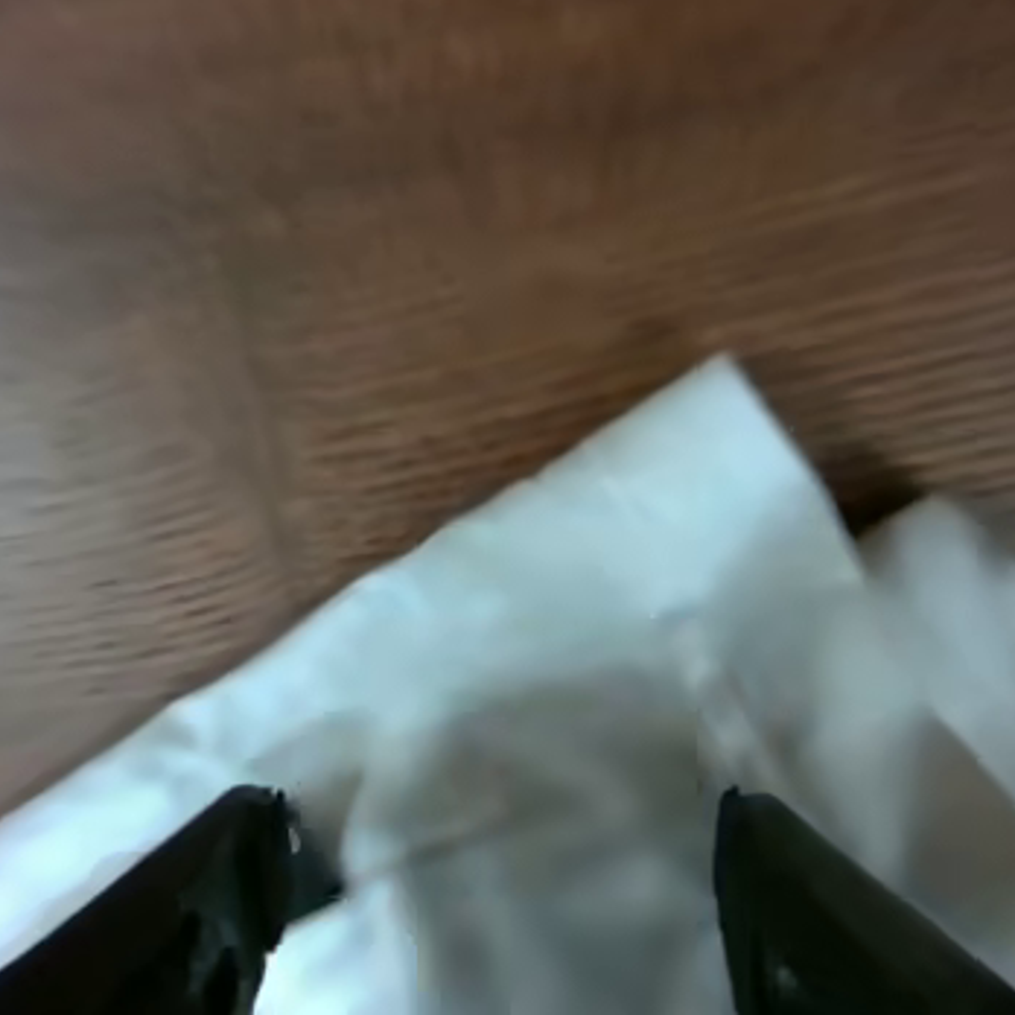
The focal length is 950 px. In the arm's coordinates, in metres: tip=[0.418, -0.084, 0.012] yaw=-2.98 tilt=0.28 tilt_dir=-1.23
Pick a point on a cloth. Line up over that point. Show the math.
Cloth: at (643, 646)
Spot straight below the gripper: (509, 748)
Error right in the image ≈ 0.015 m
Error up in the image ≈ 0.014 m
Image right, in the arm's axes = (cos(yaw), sin(yaw)) = (cos(-2.98), sin(-2.98)) = (-0.987, -0.161)
Image up, in the arm's axes = (-sin(yaw), cos(yaw)) = (0.161, -0.987)
Move = error right × image right + error up × image up = 0.015 × (-0.987, -0.161) + 0.014 × (0.161, -0.987) = (-0.013, -0.016) m
Target = tip + move = (0.418, -0.084) + (-0.013, -0.016) = (0.405, -0.100) m
Length of the move = √((-0.013)² + (-0.016)²) = 0.021 m
Lined up before the move (within 0.02 m)? 0.021 ≥ 0.02, so no
